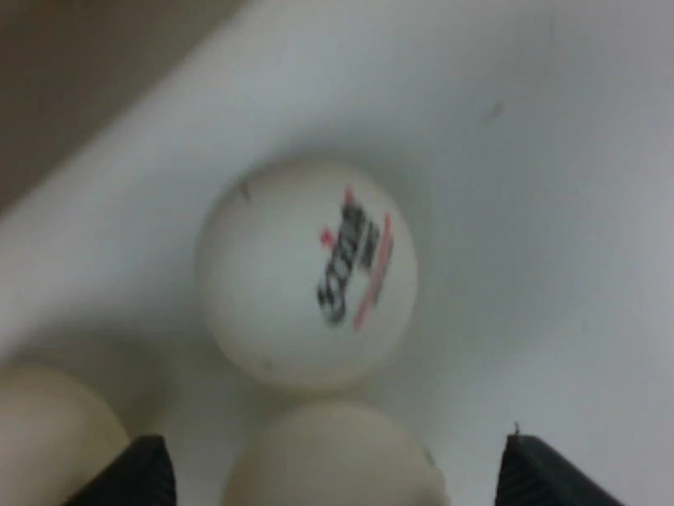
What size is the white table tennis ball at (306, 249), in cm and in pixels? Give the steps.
Real size ≈ 3.9 cm
Endpoints: (306, 161), (306, 389)
Size in the image = 389 - 161 = 228 px
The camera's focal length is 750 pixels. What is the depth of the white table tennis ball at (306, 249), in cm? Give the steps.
Distance from the camera = focal length × real size / size in the image = 750 × 3.9 / 228 = 12.8 cm
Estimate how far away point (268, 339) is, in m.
0.121
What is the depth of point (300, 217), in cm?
11.8
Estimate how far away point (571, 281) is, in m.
0.157
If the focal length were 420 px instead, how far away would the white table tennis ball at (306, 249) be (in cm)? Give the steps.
Distance from the camera = focal length × real size / size in the image = 420 × 3.9 / 228 = 7.2 cm
